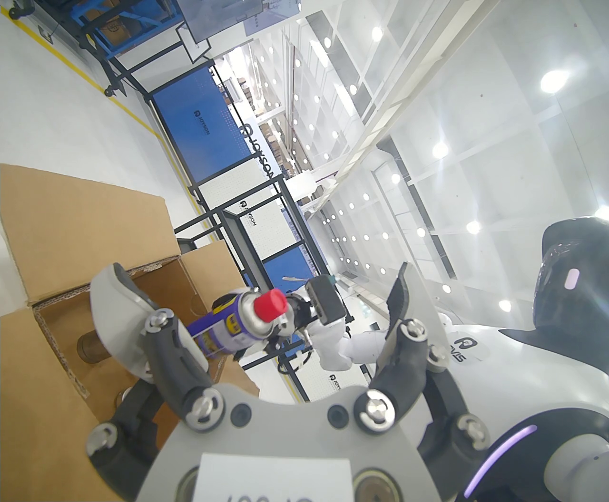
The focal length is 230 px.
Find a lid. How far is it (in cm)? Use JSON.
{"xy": [269, 305], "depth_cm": 24.4}
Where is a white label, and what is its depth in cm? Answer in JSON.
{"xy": [227, 478], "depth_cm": 4.5}
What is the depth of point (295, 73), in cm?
575.1
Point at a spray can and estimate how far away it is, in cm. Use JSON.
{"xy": [241, 321], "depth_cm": 23.7}
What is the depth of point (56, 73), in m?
1.433
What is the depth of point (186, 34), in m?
2.189
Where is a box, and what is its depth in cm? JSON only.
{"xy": [66, 227], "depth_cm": 21.7}
